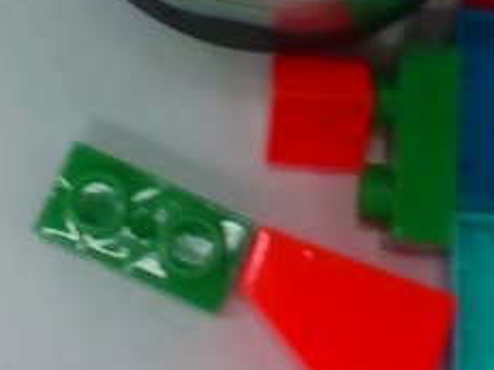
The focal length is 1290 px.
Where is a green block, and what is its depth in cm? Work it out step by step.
Location: (110, 212)
Opposite edges: (54, 187), (238, 269)
Span in the image = √((238 - 54)² + (269 - 187)²) = 201 px
Actual span ≈ 3.2 cm
Depth = focal length · actual span / span in the image = 1290 · 3.2 / 201 = 20.5 cm
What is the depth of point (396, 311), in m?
0.20
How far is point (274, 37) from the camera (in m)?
0.20
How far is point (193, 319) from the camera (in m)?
0.21
